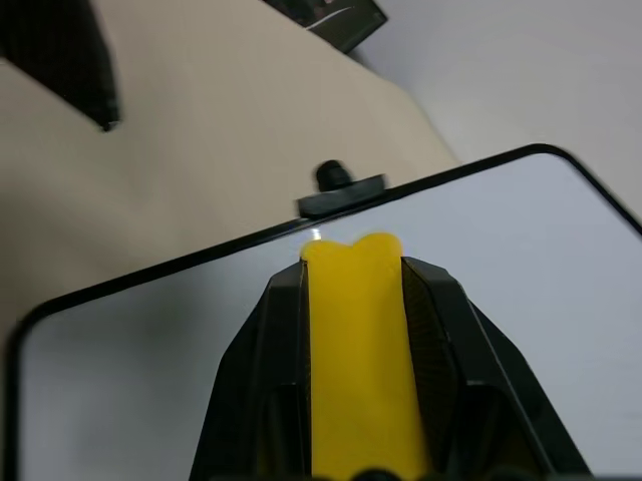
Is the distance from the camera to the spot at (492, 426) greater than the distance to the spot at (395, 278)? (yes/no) No.
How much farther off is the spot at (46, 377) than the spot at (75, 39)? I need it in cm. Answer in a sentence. The range offset of the spot at (46, 377) beyond the spot at (75, 39) is 2.2 cm.
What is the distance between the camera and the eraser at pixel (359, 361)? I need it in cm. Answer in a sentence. Looking through the camera, the eraser at pixel (359, 361) is about 8.6 cm away.
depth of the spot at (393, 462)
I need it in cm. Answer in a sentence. Judging by eye, the spot at (393, 462) is 7.4 cm from the camera.
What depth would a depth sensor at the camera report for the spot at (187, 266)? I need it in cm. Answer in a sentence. The spot at (187, 266) is at a depth of 12.3 cm.
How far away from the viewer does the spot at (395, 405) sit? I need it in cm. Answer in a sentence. The image puts the spot at (395, 405) at a depth of 8.0 cm.
